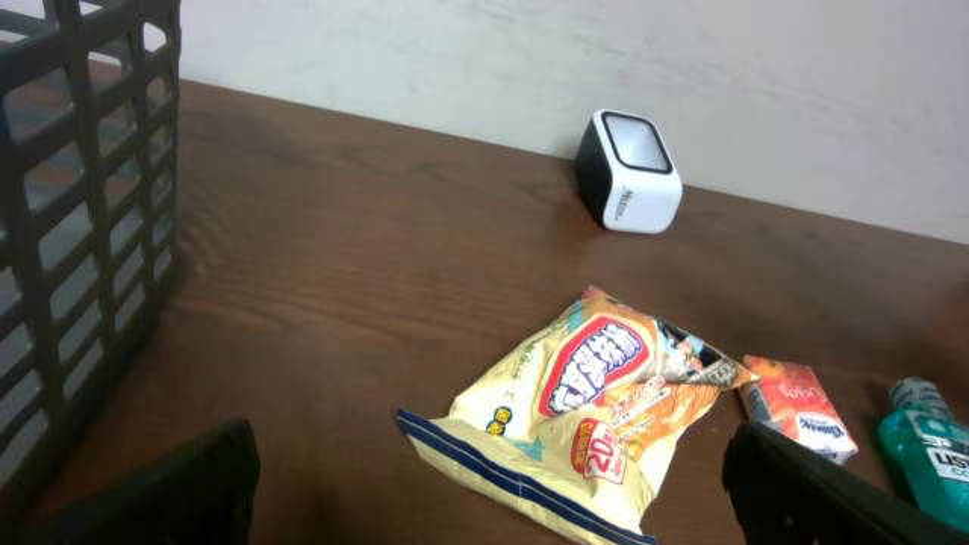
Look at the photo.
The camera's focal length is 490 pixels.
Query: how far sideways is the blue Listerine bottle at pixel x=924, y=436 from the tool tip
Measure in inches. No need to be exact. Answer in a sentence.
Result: Measured left/right from the fingertips, the blue Listerine bottle at pixel x=924, y=436 sits 11in right.
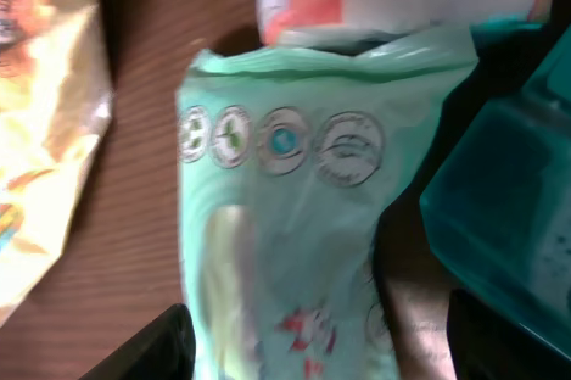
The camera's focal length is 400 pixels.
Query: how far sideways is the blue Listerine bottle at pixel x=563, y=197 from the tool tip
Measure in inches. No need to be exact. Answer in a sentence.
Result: Measured left/right from the fingertips, the blue Listerine bottle at pixel x=563, y=197 sits 2in right.
